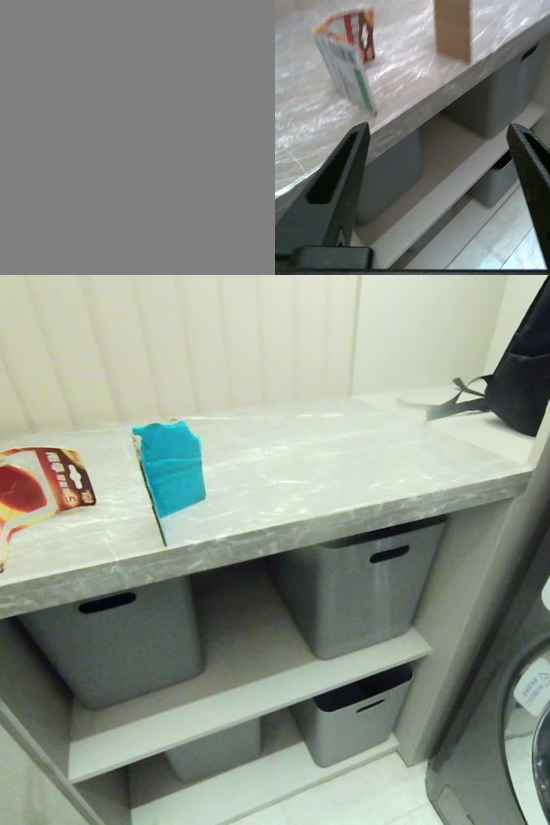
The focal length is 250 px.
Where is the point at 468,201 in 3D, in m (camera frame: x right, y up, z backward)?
(0.246, -0.280, -1.097)

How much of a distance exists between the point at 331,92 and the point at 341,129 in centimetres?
8.2

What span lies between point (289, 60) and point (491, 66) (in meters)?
0.32

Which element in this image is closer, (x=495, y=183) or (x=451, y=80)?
(x=451, y=80)

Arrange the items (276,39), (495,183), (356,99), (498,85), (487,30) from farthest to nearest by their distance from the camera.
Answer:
(495,183)
(498,85)
(276,39)
(487,30)
(356,99)

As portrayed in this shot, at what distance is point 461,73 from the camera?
32.5 centimetres

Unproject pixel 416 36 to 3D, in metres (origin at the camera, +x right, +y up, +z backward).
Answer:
(0.007, 0.166, -0.415)

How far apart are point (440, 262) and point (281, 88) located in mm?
854

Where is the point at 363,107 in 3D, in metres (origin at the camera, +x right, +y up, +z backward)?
(-0.056, 0.035, -0.290)

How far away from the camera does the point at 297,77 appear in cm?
37.3

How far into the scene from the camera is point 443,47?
352 millimetres

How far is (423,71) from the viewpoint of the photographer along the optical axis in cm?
33.6

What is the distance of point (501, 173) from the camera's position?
2.848 ft

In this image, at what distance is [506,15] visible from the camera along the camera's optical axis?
424 millimetres

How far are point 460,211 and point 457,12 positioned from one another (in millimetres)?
915

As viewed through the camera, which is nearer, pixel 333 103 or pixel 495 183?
pixel 333 103

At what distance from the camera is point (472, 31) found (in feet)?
1.31

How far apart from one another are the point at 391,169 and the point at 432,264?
0.56m

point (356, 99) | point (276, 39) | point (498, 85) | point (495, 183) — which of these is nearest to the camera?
point (356, 99)

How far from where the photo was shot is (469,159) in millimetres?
758

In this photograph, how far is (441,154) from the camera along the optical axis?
2.572 feet

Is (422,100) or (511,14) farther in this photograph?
(511,14)
